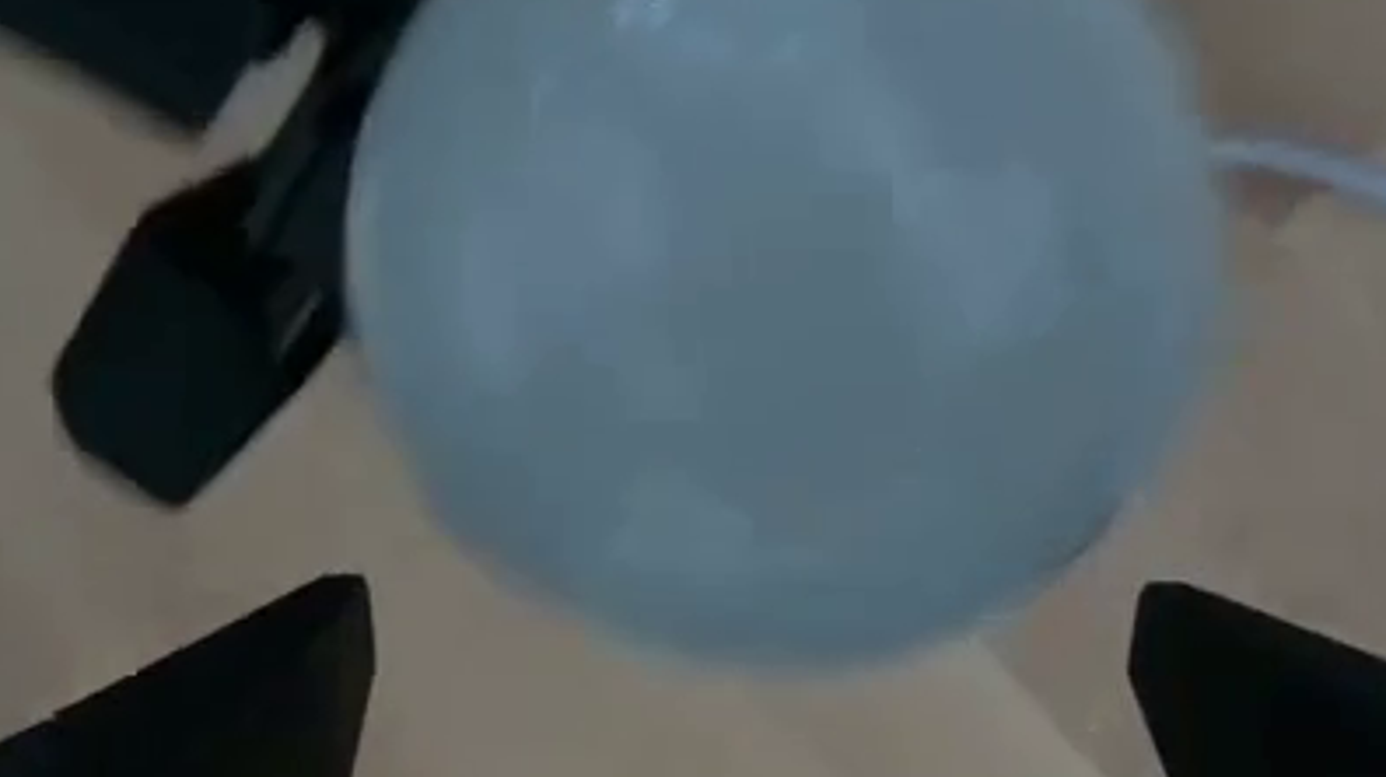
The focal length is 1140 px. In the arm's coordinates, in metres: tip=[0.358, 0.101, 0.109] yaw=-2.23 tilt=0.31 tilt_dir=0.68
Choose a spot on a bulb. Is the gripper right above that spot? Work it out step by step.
Bulb: at (785, 274)
Where the gripper would land: (886, 348)
Error right in the image ≈ 0.007 m (measured in the arm's xy plane; from this camera angle, the point appears left of the landing spot)
Error up in the image ≈ 0.037 m
Image right, in the arm's axes = (cos(yaw), sin(yaw)) = (cos(-2.23), sin(-2.23)) = (-0.612, -0.790)
Image up, in the arm's axes = (-sin(yaw), cos(yaw)) = (0.790, -0.612)
Move = error right · image right + error up · image up = 0.007 · (-0.612, -0.790) + 0.037 · (0.790, -0.612) = (0.025, -0.028) m
Goal = tip + move = (0.358, 0.101) + (0.025, -0.028) = (0.383, 0.073) m
Length of the move = √(0.025² + (-0.028)²) = 0.038 m
Lined up (within 0.02 m)? 0.038 ≥ 0.02, so no
